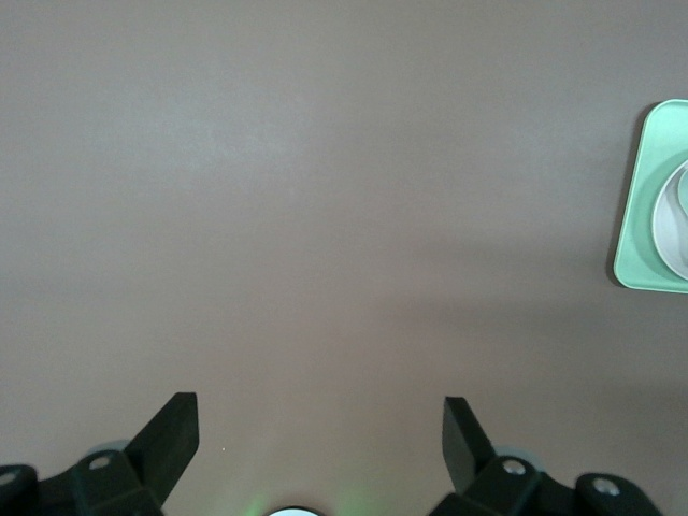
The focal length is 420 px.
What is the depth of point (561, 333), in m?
0.63
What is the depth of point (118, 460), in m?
0.11
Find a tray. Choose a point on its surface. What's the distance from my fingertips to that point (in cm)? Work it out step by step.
Where the fingertips would meet: pixel (321, 420), depth ≈ 16.4 cm
Tray: pixel (641, 269), depth ≈ 60.7 cm
Ahead = object depth − fingertip depth = 60.7 − 16.4 = 44.3 cm
Right of the fingertips ≈ 44.3 cm
Down from the fingertips ≈ -5.2 cm
Total distance = √(ahead² + right² + down²) = √(44.3² + 44.3² + (-5.2)²) = 62.9 cm
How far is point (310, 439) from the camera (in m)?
0.67
